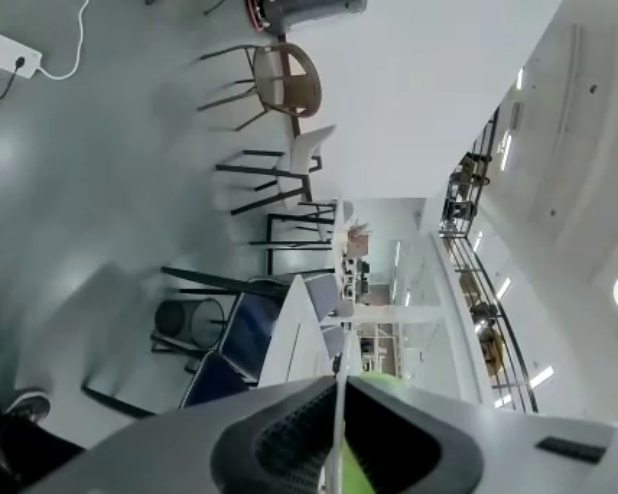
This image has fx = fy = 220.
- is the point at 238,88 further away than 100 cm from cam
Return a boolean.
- True
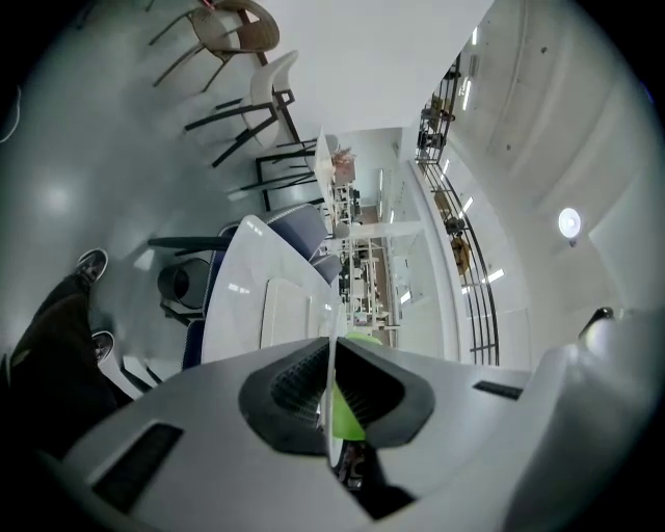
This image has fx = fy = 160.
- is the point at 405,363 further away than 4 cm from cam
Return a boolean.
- True
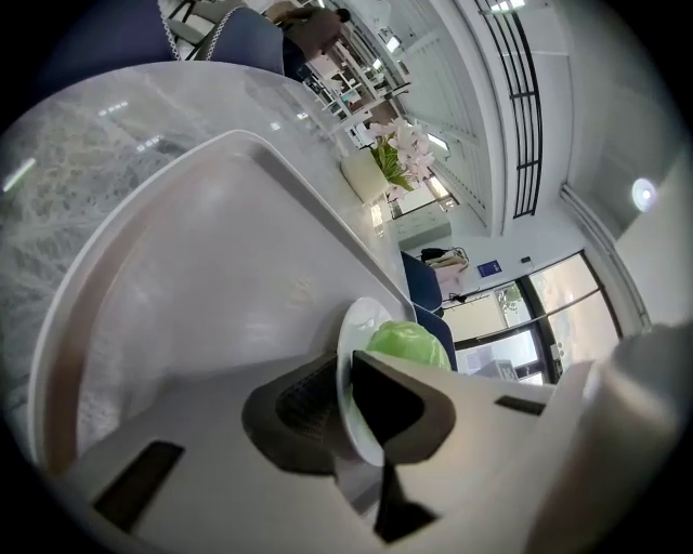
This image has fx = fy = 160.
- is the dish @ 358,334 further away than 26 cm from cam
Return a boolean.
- False
